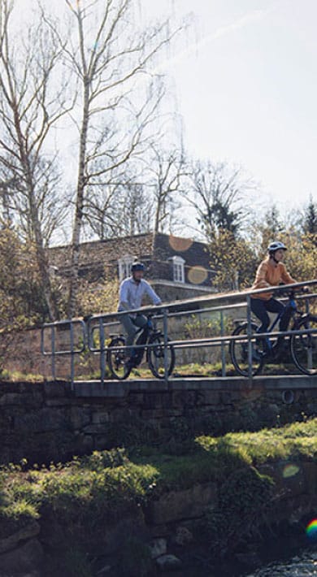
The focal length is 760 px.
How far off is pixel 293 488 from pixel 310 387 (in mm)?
3940

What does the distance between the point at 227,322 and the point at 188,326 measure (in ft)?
3.15

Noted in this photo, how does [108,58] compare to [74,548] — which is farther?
[108,58]

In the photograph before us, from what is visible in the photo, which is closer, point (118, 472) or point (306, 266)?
point (118, 472)

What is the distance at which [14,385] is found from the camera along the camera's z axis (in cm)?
1269

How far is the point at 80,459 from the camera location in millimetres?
11953

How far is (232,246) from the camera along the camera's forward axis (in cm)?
3106

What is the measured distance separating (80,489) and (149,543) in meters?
1.18

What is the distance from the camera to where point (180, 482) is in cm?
1102

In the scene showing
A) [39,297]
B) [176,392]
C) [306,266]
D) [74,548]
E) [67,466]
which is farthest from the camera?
[306,266]

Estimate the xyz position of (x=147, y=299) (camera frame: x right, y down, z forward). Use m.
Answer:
(-0.49, 0.49, 34.25)

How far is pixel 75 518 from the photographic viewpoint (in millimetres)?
9820

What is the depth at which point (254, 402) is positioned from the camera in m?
15.6

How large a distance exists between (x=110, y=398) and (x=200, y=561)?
364cm

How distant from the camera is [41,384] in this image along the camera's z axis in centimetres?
1299

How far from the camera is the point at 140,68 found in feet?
73.1

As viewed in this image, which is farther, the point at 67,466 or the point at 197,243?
the point at 197,243

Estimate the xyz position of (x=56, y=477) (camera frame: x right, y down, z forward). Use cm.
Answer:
(-142, 263, 1063)

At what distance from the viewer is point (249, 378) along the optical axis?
32.2 feet

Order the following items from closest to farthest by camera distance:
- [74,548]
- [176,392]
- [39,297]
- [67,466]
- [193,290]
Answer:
[74,548]
[67,466]
[176,392]
[39,297]
[193,290]

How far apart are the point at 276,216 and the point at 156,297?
3506 cm

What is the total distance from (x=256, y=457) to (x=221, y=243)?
2105cm

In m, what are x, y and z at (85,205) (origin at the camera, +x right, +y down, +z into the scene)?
(-2.00, -2.29, 20.94)
